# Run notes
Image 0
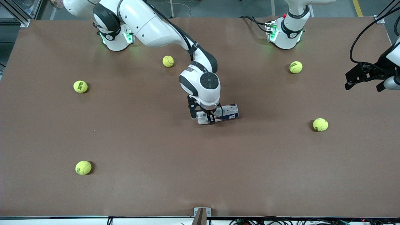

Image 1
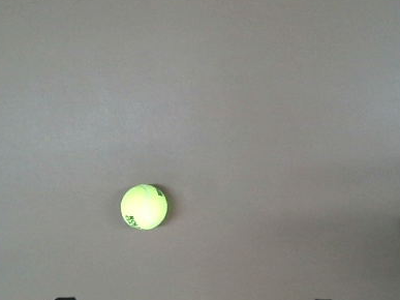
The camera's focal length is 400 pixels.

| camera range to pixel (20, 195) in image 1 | 0.659 metres |
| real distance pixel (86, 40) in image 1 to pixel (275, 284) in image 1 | 0.489 metres |
